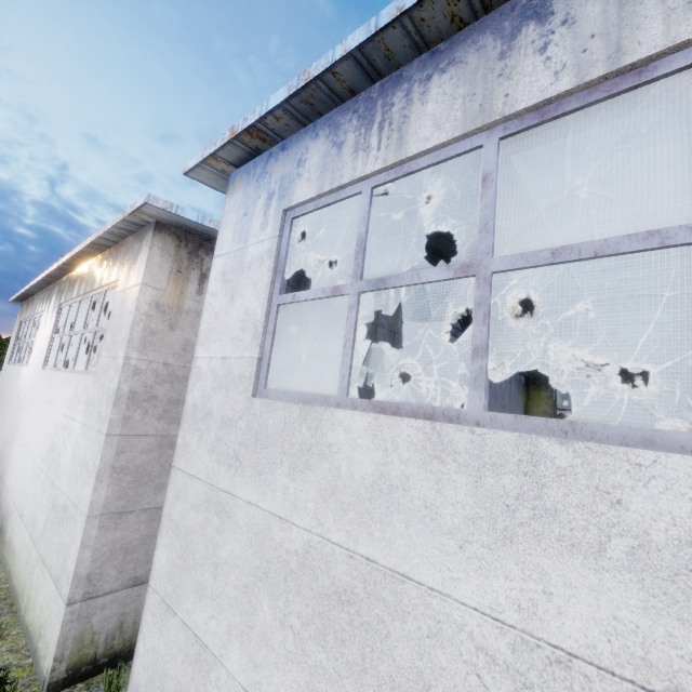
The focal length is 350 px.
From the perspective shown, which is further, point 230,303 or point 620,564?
point 230,303

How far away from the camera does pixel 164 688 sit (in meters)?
3.45

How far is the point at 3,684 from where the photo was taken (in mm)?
5172

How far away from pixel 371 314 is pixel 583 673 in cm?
605

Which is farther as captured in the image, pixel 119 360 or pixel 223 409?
pixel 119 360

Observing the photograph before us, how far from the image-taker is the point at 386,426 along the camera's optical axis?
2451 mm

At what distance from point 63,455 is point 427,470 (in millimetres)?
8378

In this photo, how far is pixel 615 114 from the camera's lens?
3.48m

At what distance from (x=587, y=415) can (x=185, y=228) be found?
113 feet

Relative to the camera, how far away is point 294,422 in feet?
10.0

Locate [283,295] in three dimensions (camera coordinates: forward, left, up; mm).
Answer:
(3643, 655, 529)

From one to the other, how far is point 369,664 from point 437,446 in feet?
4.71

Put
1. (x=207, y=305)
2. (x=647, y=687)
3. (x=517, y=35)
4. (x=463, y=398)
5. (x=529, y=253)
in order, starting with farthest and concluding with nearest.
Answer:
(x=463, y=398)
(x=207, y=305)
(x=517, y=35)
(x=529, y=253)
(x=647, y=687)

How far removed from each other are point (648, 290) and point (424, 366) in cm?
602

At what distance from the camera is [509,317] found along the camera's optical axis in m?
12.0

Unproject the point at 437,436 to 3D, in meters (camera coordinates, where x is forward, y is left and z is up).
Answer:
(2.20, -0.58, -0.57)

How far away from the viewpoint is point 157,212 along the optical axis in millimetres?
6324

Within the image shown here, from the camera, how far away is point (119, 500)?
6.10 metres

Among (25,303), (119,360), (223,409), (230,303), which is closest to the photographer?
(223,409)

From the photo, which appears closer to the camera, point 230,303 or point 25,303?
point 230,303

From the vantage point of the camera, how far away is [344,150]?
11.2 ft

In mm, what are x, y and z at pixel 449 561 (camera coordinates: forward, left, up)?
(2000, -597, -1247)

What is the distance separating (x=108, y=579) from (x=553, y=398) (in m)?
16.9
